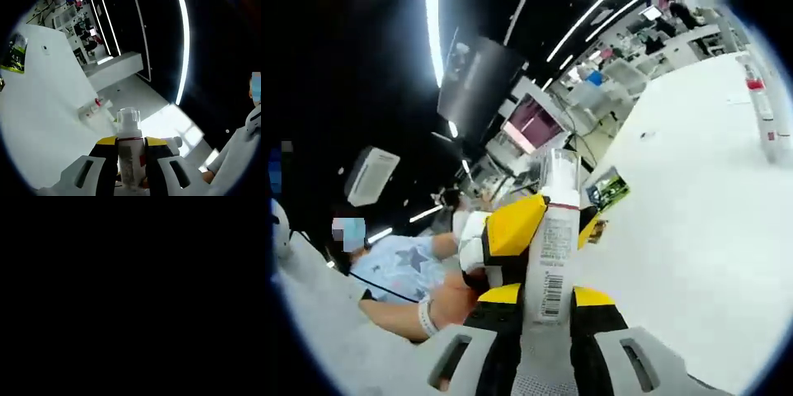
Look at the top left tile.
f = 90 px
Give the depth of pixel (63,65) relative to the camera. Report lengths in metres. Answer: 0.39 m
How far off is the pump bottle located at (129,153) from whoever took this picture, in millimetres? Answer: 83 mm
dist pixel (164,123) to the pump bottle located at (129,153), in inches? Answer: 105 in
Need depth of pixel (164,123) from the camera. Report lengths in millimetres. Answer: 2449 mm
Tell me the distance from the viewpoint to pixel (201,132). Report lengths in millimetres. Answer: 1887 mm
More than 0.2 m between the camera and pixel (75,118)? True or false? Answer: True
